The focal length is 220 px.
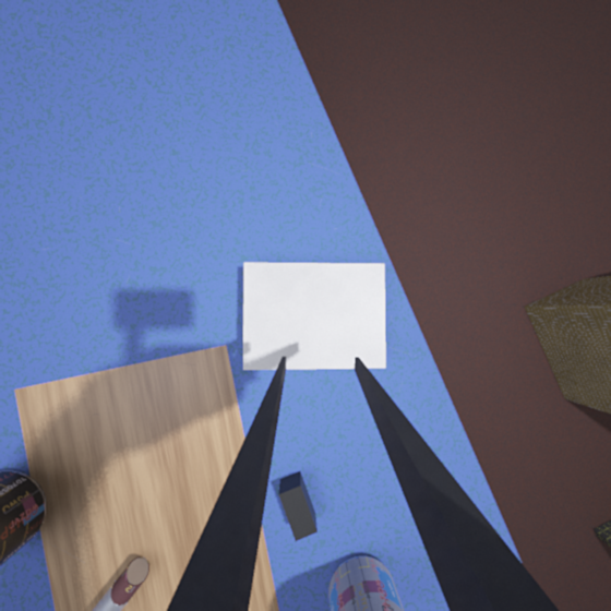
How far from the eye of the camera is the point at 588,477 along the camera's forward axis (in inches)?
43.24

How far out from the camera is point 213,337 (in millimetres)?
225

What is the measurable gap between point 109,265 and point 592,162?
6.723ft

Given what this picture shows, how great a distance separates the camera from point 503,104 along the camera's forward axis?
1.128 meters

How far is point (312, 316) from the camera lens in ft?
0.675

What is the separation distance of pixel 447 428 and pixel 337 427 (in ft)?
0.387

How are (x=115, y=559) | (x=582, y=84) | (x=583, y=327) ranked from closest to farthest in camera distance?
(x=115, y=559), (x=583, y=327), (x=582, y=84)

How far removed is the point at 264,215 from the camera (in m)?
0.230

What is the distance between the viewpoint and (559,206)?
112.7 cm

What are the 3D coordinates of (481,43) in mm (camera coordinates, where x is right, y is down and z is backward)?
(905, -1348, -1131)

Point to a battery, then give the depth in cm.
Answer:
(124,586), 19.5 cm

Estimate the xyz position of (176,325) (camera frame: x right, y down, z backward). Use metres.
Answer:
(-0.131, 0.020, -0.223)

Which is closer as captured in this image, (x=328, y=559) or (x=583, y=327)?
(x=328, y=559)

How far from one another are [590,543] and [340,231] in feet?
6.734

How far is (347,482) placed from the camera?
0.745 ft

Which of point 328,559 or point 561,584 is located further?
point 561,584

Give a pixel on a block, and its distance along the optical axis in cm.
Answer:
[298,505], 20.5 cm

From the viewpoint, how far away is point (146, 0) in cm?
23.0

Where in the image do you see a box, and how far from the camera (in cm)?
(313, 315), 20.6 cm

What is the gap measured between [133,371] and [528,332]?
1565 millimetres
